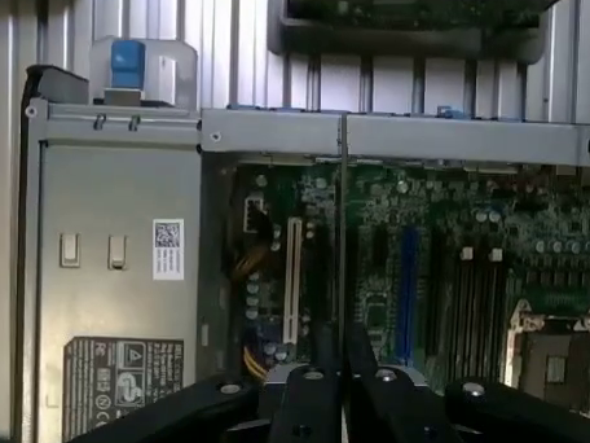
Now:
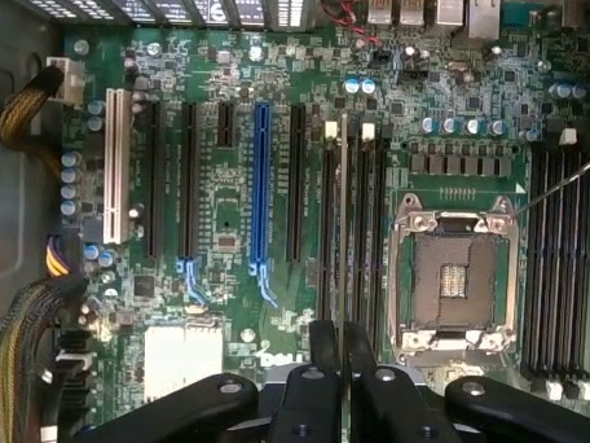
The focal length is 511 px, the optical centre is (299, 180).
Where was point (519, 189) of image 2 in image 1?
out of view
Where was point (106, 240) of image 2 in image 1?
[285, 340]
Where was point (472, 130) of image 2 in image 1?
[576, 251]
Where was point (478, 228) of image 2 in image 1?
[576, 327]
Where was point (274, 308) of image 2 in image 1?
hidden
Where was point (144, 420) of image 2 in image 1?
on the gripper
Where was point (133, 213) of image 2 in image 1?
[306, 318]
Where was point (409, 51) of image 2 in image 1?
[528, 189]
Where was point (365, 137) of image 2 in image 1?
[494, 259]
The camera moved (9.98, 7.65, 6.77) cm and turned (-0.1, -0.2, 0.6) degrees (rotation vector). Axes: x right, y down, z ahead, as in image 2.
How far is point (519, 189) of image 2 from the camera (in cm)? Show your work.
Match in image 1: out of view, so can't triangulate
Depth ≈ 30.2 cm
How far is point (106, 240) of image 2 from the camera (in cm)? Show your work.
Match in image 1: (285, 340)
Lens distortion: small
With the camera's turn undone = (285, 340) rotated by (0.1, 0.2, -0.6) degrees = (288, 339)
Disparity in x = 288 − 106 = 182 px
Pixels from centre = 288 − 299 = -11 px
Depth = (focal length × move right − pixels from centre × move ahead) / disparity = (511 × 9.98 − (-11) × 6.77) / 182 = (5099.78 − (-74.47)) / 182 = 5174.25 / 182 = 28.4 cm
